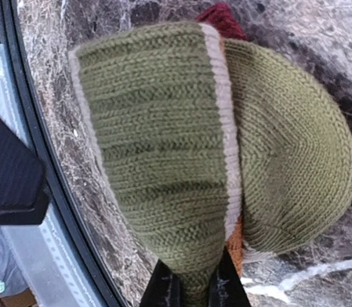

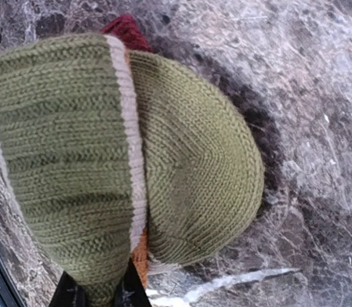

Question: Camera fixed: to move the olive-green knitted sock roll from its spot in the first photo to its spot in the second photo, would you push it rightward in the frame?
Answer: no

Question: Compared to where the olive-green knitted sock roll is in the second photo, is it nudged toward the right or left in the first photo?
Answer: right

